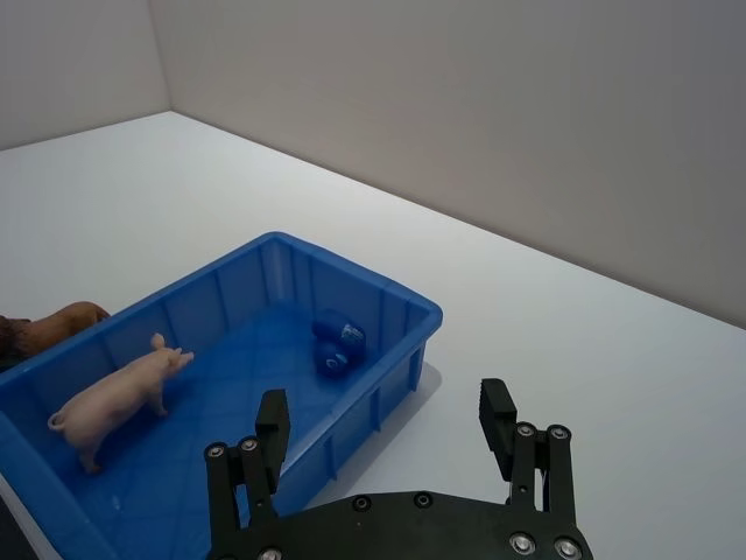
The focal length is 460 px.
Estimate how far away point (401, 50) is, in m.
0.54
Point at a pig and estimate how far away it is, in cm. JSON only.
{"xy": [117, 397], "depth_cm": 29.4}
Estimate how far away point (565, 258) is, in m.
0.52
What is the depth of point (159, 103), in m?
0.86
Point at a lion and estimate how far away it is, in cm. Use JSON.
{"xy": [51, 327], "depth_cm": 34.7}
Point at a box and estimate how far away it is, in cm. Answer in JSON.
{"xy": [402, 309], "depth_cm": 34.6}
